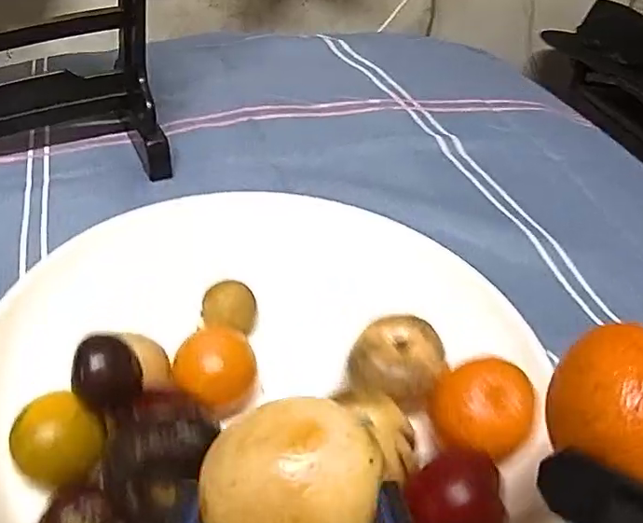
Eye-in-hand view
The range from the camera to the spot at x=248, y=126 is 44.0 cm.
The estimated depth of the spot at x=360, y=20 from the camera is 111.5 cm.
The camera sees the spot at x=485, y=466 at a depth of 18.5 cm.
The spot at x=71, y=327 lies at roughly 24.9 cm from the camera.
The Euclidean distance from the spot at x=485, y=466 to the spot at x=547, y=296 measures 16.4 cm.
